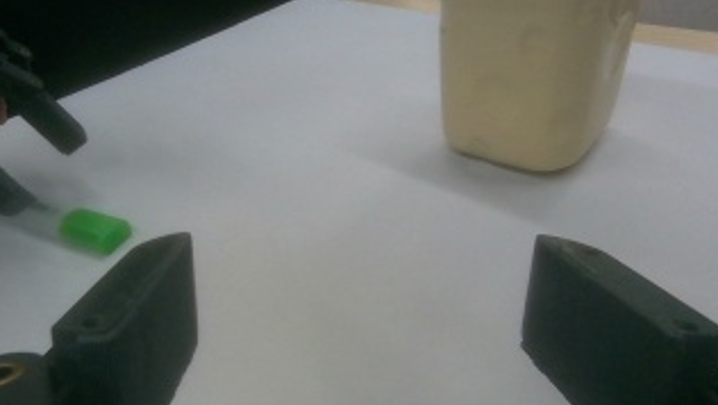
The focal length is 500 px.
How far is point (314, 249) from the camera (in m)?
0.27
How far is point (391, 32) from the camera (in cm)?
49.1
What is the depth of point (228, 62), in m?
0.50
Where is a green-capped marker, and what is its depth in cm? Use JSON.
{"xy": [94, 230], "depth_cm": 29.5}
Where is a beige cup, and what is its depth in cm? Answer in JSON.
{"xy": [537, 19], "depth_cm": 22.8}
